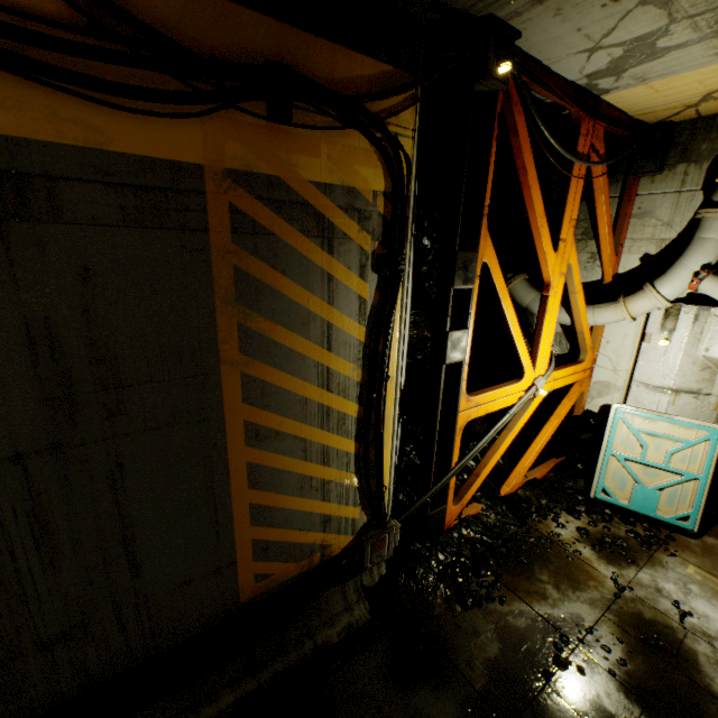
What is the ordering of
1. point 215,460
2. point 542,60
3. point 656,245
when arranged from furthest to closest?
point 656,245
point 542,60
point 215,460

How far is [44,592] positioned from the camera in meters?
2.88

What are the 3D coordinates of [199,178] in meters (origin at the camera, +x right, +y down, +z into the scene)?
(-1.22, -1.38, 2.75)

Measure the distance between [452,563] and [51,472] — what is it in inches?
214

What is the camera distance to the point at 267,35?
2.77 m

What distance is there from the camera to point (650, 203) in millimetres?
6902

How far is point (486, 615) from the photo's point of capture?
498 centimetres

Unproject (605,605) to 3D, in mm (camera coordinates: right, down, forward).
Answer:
(3558, 3558, 5188)

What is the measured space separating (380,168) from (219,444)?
3.15 m

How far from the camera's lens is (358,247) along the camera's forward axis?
372 centimetres

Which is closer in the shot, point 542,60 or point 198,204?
point 198,204

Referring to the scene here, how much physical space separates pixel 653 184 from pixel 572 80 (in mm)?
3218

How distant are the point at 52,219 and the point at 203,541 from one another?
3.02 metres

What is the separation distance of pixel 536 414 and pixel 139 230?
8901 millimetres

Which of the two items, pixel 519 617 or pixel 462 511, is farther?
pixel 462 511

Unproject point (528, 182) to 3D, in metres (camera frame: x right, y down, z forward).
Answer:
(2.41, -2.51, 5.09)

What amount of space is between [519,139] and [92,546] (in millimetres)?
6473

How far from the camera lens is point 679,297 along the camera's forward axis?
22.1ft

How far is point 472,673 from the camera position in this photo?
4289 millimetres

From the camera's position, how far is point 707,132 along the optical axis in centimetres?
614

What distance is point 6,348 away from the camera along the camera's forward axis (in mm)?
2373

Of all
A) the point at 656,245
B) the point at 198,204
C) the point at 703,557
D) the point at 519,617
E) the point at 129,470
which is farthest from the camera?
the point at 656,245

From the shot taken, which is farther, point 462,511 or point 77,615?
point 462,511
